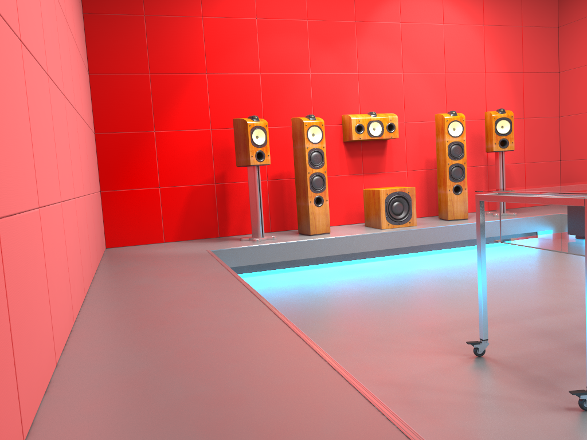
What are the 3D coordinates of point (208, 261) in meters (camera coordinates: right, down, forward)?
(-0.57, 0.28, 3.43)

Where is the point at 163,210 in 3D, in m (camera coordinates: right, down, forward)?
(-1.17, -0.09, 4.58)

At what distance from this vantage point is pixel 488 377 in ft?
6.25

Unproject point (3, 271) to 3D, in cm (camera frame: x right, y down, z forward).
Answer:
(-62, 11, 109)

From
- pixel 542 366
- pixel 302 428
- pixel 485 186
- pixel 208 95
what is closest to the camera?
pixel 302 428

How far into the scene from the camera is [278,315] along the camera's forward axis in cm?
200

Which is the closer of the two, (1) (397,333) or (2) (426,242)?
(1) (397,333)

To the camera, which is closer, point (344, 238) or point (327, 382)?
point (327, 382)

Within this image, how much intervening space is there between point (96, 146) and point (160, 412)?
360cm

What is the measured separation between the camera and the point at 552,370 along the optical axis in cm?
193

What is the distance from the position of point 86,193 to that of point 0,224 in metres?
2.16

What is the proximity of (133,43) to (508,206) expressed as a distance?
424cm

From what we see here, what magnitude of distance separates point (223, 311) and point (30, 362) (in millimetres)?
945

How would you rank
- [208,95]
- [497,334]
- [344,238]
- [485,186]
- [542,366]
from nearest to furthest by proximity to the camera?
[542,366], [497,334], [344,238], [208,95], [485,186]

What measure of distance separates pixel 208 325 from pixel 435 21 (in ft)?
14.8

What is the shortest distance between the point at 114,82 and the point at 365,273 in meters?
2.68

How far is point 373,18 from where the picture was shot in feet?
16.6

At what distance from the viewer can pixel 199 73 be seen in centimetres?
459

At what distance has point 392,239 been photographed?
4.41m

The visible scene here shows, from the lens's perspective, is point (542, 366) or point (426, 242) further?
point (426, 242)

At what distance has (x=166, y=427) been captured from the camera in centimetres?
116

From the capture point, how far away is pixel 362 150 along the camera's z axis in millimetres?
5121

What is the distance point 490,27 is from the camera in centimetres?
547
